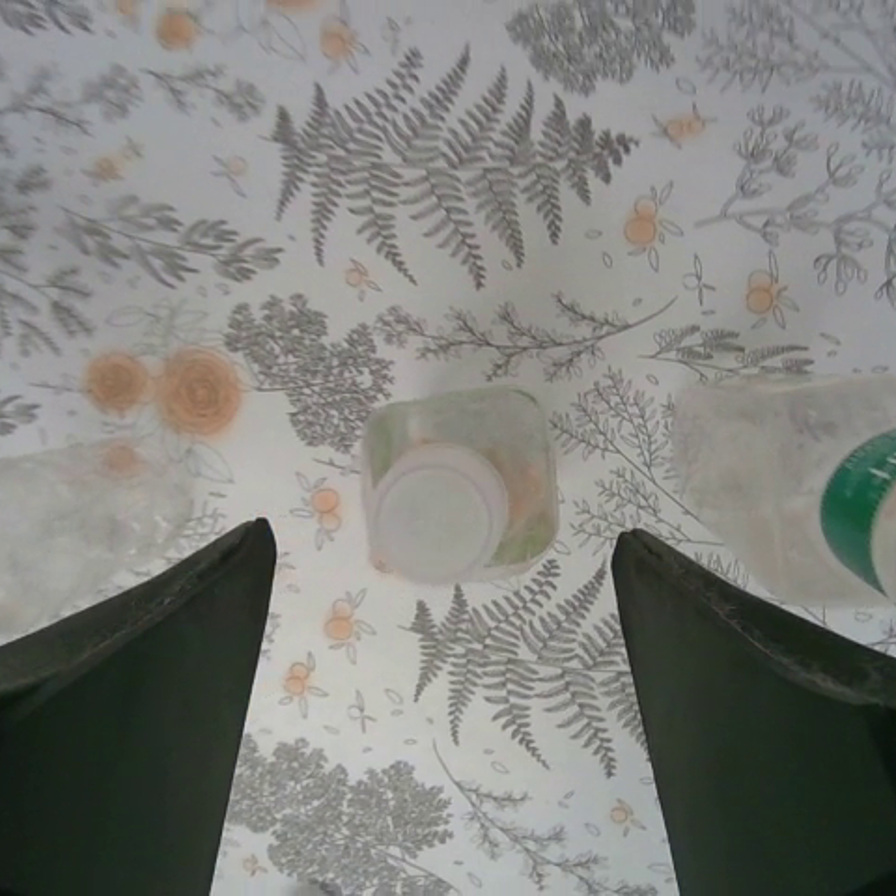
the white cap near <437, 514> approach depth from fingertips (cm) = 1.7
